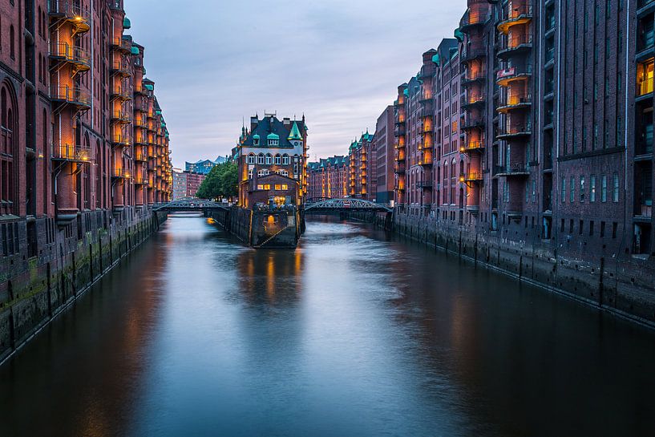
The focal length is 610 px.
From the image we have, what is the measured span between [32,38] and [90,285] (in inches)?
736

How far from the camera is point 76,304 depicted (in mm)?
36562

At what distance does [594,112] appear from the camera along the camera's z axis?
127ft

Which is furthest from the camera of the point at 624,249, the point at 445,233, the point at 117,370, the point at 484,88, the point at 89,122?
the point at 445,233

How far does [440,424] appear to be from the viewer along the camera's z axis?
62.4ft

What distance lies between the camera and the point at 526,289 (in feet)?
141

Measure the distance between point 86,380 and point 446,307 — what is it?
22.4 metres

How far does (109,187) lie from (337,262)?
23969 mm

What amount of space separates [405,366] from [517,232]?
98.3 feet

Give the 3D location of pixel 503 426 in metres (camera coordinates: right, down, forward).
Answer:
(5.43, 6.42, 18.67)

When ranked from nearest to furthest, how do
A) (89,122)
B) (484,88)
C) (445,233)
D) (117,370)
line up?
(117,370) < (89,122) < (484,88) < (445,233)

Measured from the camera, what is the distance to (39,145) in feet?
108

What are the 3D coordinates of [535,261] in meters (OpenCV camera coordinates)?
(15.62, 3.24, 45.44)

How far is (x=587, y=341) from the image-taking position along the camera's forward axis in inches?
1112

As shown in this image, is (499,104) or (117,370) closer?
(117,370)

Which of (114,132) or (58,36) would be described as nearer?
(58,36)

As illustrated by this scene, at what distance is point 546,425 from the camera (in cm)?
1866

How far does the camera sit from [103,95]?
59031mm

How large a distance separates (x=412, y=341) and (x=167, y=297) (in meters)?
19.2

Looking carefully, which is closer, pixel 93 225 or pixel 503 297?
pixel 503 297

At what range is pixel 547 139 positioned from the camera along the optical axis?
4700 cm

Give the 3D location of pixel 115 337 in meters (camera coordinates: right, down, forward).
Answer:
(-10.15, 5.73, 29.08)

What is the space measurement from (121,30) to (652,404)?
60.7 m
